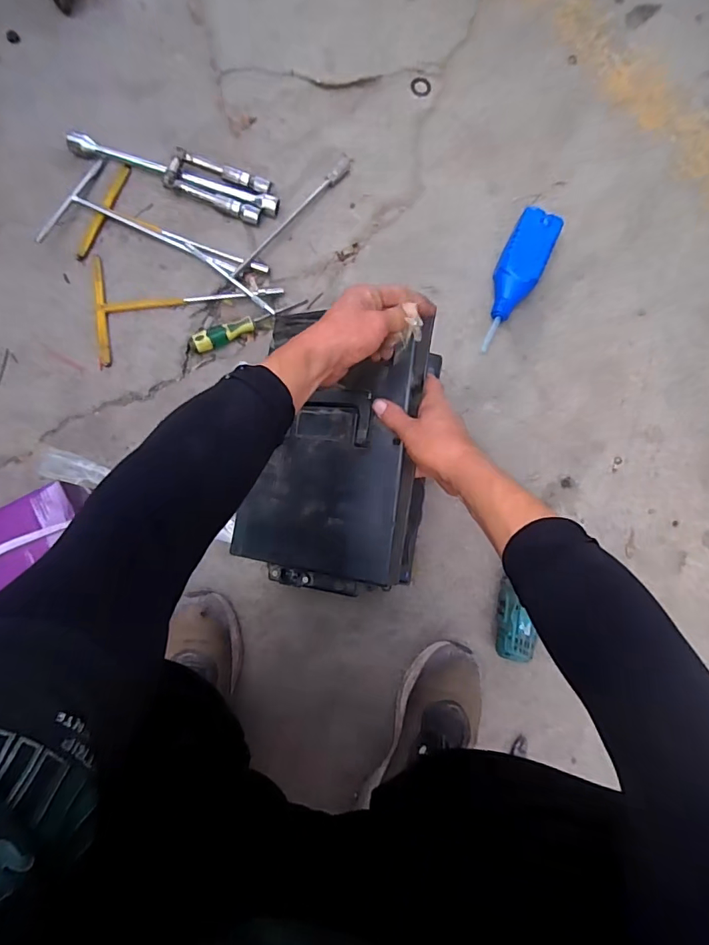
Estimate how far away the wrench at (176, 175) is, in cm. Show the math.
Edges: (69, 133), (276, 216)
True size parallel to the image plane ≈ 35.9 cm
Apparent size = √((276 − 69)² + (216 − 133)²) = 223 px
Focal length ≈ 460 px
Depth = focal length × true size ÷ apparent size = 460 × 35.9 ÷ 223 = 74.1 cm
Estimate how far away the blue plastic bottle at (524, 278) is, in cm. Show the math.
Edges: (551, 213), (482, 352)
True size parallel to the image plane ≈ 24.9 cm
Apparent size = √((551 − 482)² + (352 − 213)²) = 155 px
Depth = focal length × true size ÷ apparent size = 460 × 24.9 ÷ 155 = 73.9 cm
